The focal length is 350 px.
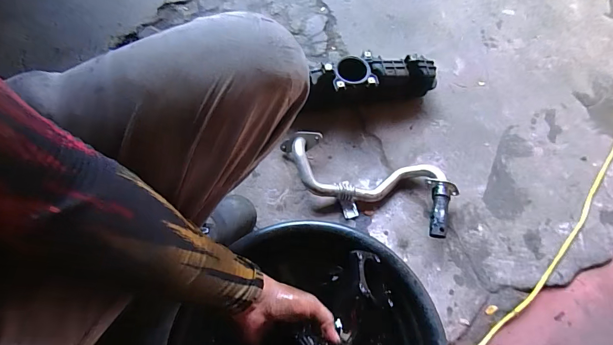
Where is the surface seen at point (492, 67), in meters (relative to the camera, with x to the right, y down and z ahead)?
(0.465, -0.262, 0.861)

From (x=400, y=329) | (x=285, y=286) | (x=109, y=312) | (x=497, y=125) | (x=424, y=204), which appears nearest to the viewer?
(x=109, y=312)

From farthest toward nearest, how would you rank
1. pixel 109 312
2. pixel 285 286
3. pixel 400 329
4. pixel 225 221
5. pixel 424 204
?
1. pixel 424 204
2. pixel 225 221
3. pixel 400 329
4. pixel 285 286
5. pixel 109 312

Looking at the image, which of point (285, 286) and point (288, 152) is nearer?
point (285, 286)

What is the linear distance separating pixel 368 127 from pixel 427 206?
21.4 cm

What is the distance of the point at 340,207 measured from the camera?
694 mm

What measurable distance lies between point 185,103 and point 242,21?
0.099 m

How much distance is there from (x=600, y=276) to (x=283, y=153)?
2.211 ft

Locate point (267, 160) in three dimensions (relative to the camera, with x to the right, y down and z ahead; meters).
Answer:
(-0.083, -0.025, 0.739)

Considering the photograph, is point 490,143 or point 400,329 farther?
point 490,143

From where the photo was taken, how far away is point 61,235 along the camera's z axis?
0.268 m

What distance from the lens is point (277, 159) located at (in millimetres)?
741

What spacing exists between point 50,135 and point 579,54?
1.107 metres

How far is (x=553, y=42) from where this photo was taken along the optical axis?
88.1cm

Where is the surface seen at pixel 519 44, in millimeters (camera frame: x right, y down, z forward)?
(548, -328, 887)

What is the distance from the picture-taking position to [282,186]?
2.348ft

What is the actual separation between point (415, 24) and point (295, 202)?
57.8 cm

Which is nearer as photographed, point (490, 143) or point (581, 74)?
point (490, 143)

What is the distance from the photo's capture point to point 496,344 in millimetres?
631

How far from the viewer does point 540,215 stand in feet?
2.348

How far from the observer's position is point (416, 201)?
2.343ft

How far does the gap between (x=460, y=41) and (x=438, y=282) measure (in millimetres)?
616

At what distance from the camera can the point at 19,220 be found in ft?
0.803
